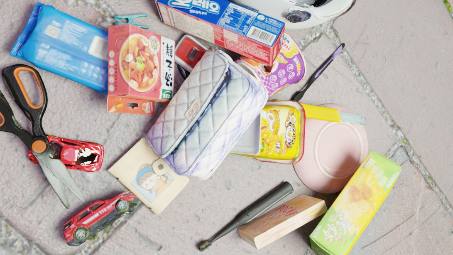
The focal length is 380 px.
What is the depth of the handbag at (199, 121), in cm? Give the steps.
Edges: (245, 69), (170, 168)
Actual span ≈ 19.7 cm
Span in the image = √((245 − 170)² + (168 − 69)²) = 124 px
Distance = focal length × actual span ÷ span in the image = 380 × 19.7 ÷ 124 = 60.4 cm
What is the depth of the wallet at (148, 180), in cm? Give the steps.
Edges: (125, 153), (174, 198)
Actual span ≈ 11.4 cm
Span in the image = √((174 − 125)² + (198 − 153)²) = 67 px
Distance = focal length × actual span ÷ span in the image = 380 × 11.4 ÷ 67 = 64.7 cm
